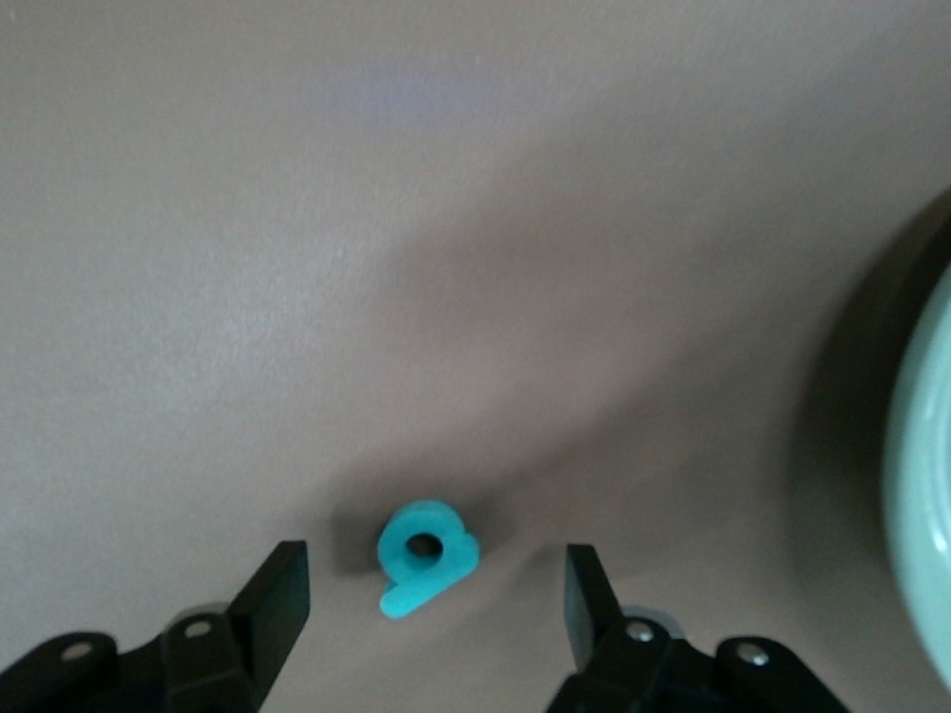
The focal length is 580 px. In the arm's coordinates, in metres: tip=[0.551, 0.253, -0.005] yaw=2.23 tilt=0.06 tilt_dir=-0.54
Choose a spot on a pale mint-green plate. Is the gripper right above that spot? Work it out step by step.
Pale mint-green plate: pixel (919, 419)
Where the gripper would land: (441, 568)
Gap right in the image ≈ 0.110 m
Gap up in the image ≈ 0.049 m
Image right, in the arm's axes = (cos(yaw), sin(yaw)) = (cos(2.23), sin(2.23)) = (-0.612, 0.790)
Image up, in the arm's axes = (-sin(yaw), cos(yaw)) = (-0.790, -0.612)
Move = gap right × image right + gap up × image up = 0.110 × (-0.612, 0.790) + 0.049 × (-0.790, -0.612) = (-0.106, 0.057) m
Target = tip + move = (0.551, 0.253) + (-0.106, 0.057) = (0.445, 0.310) m
Distance to move = √((-0.106)² + 0.057²) = 0.120 m
Lined up (within 0.02 m)? 0.120 ≥ 0.02, so no
